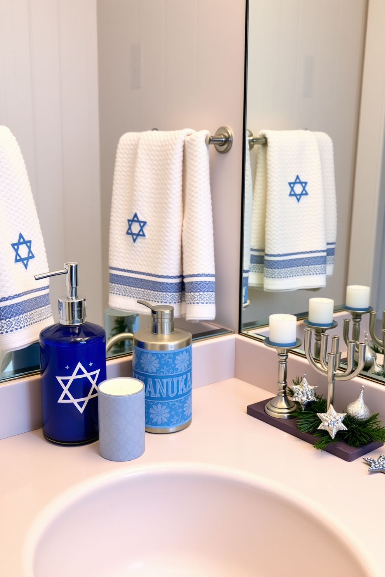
* **the light blue textured tumbler at (121, 419)_width (cm):** 5
* **the silver candlestick holder at (281, 398) size along longest axis (cm):** 9
* **the blue glass soap dispenser at (71, 368)_width (cm):** 7
